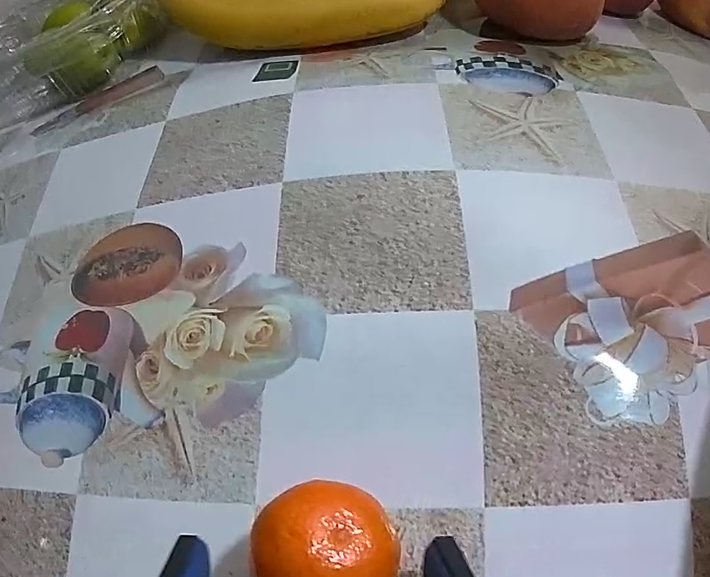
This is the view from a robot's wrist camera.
**Give me the range from the camera to point (9, 389).**
About 17.1 centimeters.

**Can you tell how far point (183, 531) is from the camera?**
About 13.3 centimeters.

**Depth order question: does point (697, 206) come after point (96, 48) going away from the camera?**
No.

